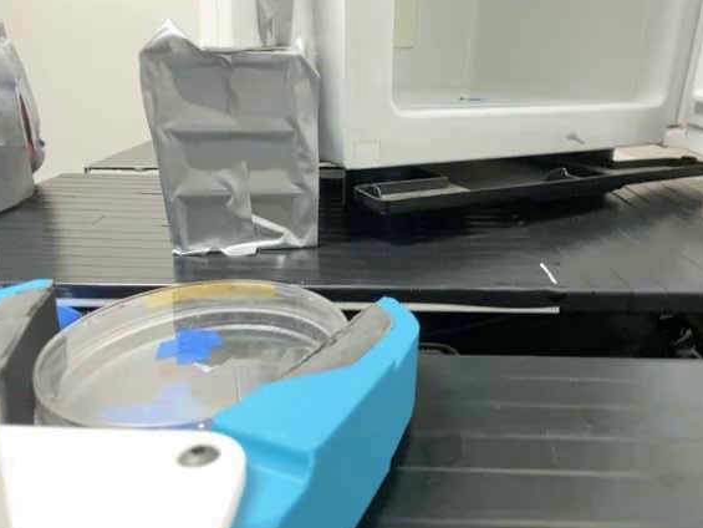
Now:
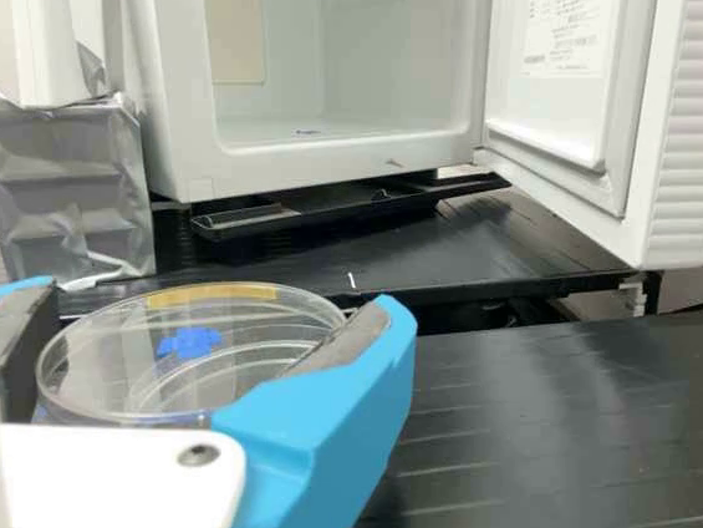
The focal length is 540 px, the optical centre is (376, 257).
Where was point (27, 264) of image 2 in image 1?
[191, 224]
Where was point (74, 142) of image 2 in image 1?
[249, 92]
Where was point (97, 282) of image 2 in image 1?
[258, 249]
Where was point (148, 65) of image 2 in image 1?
[326, 10]
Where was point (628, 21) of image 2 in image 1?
out of view
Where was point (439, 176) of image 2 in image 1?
[618, 158]
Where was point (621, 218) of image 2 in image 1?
out of view
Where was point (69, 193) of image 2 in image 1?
[239, 149]
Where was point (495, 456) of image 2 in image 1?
out of view
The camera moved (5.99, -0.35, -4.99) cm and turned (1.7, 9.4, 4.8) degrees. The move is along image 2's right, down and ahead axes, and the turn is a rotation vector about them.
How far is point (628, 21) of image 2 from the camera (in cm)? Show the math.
In image 1: out of view, so can't triangulate
Estimated depth ~ 25.8 cm
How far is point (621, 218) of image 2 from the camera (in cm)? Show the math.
In image 1: out of view, so can't triangulate
Estimated depth ~ 27.5 cm
